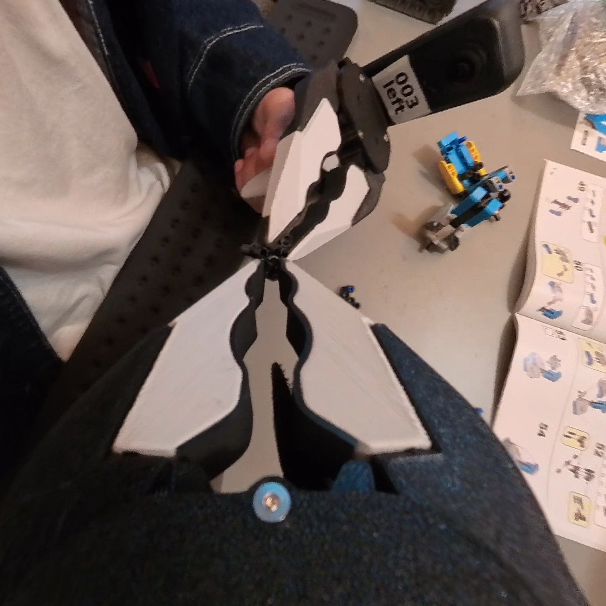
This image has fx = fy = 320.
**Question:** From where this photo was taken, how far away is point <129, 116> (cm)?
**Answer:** 27.0 centimetres

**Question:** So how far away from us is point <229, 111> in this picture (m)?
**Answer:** 0.263 metres

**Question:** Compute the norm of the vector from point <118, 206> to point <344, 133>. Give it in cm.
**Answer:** 20.4 centimetres

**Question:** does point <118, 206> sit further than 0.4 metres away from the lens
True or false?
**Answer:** false

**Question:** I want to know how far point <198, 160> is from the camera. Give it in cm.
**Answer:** 32.1 centimetres

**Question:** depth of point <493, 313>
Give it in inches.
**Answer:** 13.7 inches

